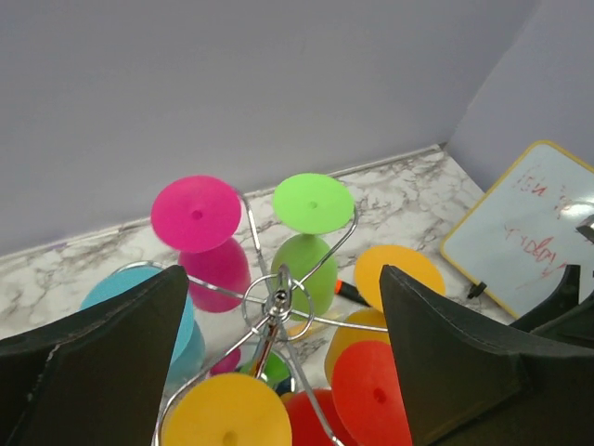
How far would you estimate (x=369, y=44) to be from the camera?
605 millimetres

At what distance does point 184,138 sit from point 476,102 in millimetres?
724

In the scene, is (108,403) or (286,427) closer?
(108,403)

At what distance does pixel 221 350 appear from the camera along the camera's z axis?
571 mm

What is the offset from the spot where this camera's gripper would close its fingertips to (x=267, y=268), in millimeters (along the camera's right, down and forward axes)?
(-53, 57, 519)

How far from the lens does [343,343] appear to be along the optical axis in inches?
11.63

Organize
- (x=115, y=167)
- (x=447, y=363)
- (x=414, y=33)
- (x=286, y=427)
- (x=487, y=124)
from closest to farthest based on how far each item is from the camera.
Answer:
(x=447, y=363) < (x=286, y=427) < (x=115, y=167) < (x=414, y=33) < (x=487, y=124)

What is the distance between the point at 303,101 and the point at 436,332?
1.992 feet

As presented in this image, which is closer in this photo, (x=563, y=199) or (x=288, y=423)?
(x=288, y=423)

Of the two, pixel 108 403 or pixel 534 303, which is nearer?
pixel 108 403

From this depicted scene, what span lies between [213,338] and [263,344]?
31.3 cm

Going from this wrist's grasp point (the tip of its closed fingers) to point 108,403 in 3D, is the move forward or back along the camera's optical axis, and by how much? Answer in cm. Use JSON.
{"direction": "back", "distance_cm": 6.1}

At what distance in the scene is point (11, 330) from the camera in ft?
1.75

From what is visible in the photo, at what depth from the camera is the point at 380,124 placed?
805mm

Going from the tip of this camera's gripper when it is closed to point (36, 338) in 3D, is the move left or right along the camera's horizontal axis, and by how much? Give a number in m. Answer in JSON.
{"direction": "left", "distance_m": 0.049}

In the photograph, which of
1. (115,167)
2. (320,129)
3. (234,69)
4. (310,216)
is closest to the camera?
(310,216)

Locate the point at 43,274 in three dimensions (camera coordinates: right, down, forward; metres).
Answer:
(-0.423, 0.077, 0.592)

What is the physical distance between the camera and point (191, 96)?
533 millimetres

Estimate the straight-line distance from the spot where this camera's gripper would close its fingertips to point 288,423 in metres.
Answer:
0.13

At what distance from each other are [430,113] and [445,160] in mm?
154

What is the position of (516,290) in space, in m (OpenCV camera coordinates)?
(0.407, 0.118, 0.677)

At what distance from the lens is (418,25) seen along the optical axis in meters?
0.62

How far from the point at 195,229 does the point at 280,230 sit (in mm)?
430

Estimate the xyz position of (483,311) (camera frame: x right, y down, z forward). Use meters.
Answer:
(0.354, 0.163, 0.699)

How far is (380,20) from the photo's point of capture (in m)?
0.58

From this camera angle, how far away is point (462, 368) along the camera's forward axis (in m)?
0.08

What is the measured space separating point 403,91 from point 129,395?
77.3 centimetres
